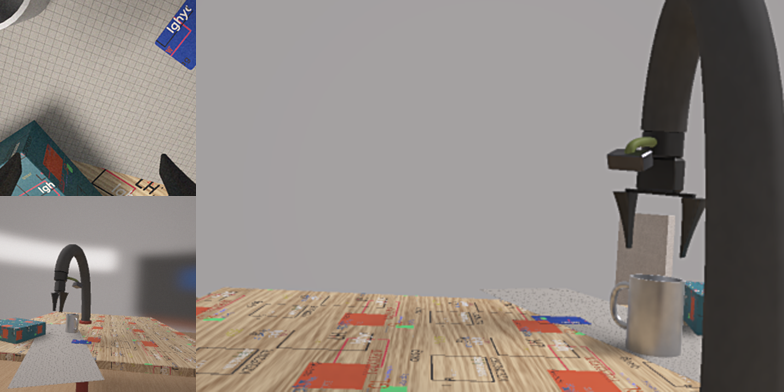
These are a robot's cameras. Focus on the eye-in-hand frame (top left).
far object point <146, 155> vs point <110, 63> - point <146, 155>
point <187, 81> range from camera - 262 millimetres
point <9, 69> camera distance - 243 millimetres
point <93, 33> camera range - 235 millimetres
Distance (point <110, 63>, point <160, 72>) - 55 millimetres
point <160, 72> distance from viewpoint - 256 millimetres
